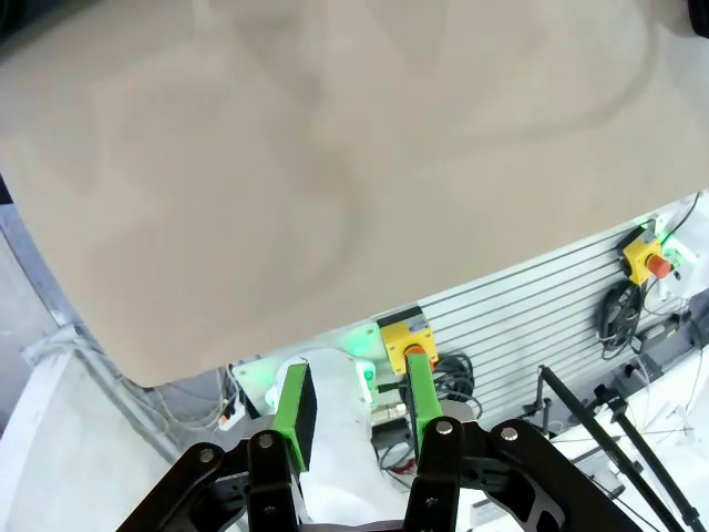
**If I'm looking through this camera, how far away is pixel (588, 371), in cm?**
83.1 cm.

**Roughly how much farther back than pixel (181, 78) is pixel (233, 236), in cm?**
It's 8.1 cm farther away.

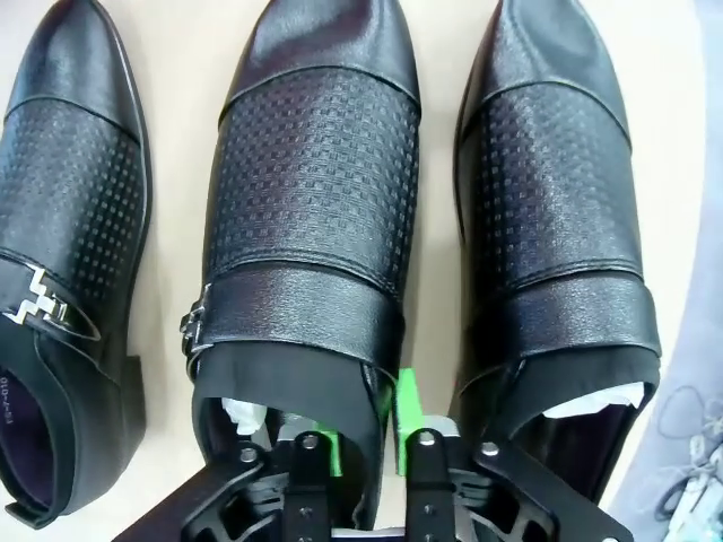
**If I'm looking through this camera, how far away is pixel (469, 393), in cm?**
13.8 cm.

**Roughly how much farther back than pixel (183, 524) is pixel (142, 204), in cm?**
It's 11.1 cm farther away.

